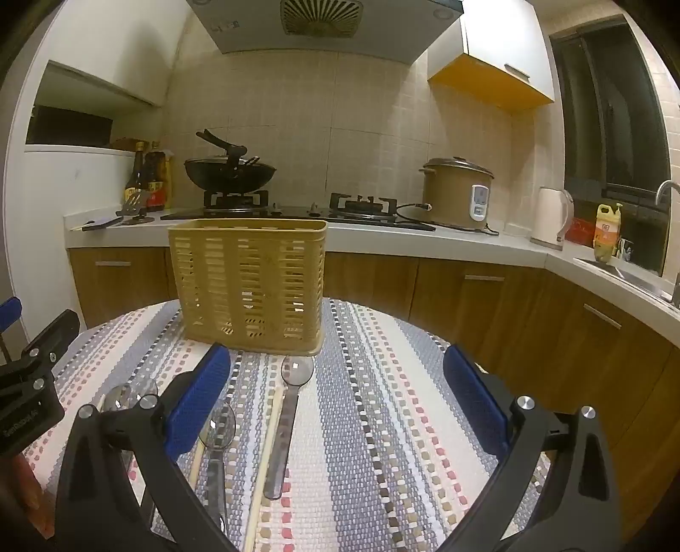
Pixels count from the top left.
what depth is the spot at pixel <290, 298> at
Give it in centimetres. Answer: About 26.8 cm.
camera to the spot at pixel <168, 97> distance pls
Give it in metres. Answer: About 0.808 m.
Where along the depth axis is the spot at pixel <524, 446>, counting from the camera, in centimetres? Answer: About 4.4 cm.
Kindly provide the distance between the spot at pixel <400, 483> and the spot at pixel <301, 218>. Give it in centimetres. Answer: About 54.0 cm.
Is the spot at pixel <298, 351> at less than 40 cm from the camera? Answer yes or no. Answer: Yes.
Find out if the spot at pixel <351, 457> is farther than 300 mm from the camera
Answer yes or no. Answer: No.
